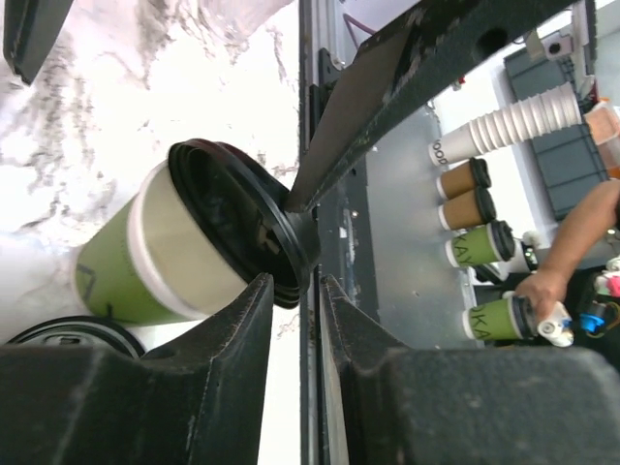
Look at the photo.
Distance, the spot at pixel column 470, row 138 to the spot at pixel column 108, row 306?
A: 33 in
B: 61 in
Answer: A: 33 in
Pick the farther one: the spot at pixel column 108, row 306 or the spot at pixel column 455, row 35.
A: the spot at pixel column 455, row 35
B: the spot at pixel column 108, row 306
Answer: B: the spot at pixel column 108, row 306
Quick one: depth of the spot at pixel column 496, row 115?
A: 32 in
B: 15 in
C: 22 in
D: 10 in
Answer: A: 32 in
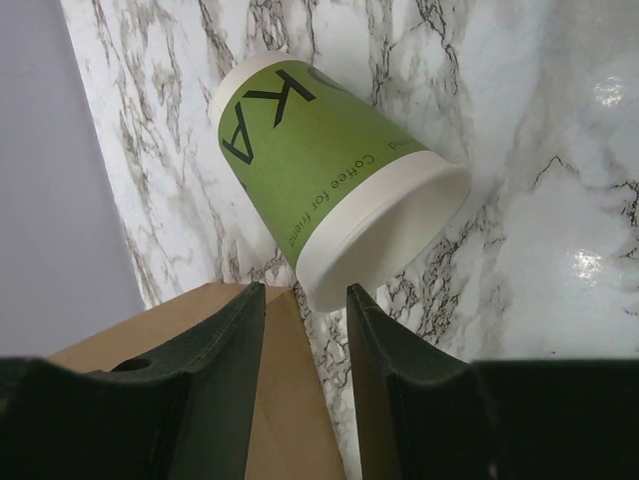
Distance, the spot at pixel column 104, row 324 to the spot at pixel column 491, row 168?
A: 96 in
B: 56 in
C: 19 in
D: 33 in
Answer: C: 19 in
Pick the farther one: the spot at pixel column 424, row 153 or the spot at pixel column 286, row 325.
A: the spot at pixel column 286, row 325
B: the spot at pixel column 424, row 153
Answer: A: the spot at pixel column 286, row 325
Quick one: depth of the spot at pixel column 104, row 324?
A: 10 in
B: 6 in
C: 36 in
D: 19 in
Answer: D: 19 in
